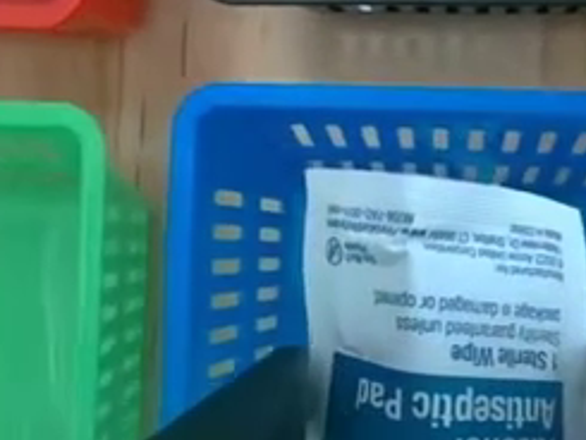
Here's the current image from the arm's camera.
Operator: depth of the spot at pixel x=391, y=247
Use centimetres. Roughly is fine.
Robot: roughly 10 centimetres
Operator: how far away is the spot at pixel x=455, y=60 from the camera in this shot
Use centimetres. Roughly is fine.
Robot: roughly 19 centimetres
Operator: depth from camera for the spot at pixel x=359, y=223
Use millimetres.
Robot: roughly 103 millimetres
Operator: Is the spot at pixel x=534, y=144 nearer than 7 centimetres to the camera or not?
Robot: no
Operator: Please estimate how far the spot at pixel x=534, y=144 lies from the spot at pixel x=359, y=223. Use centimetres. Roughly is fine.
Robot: roughly 6 centimetres
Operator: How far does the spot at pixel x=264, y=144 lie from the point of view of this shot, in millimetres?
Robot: roughly 160 millimetres
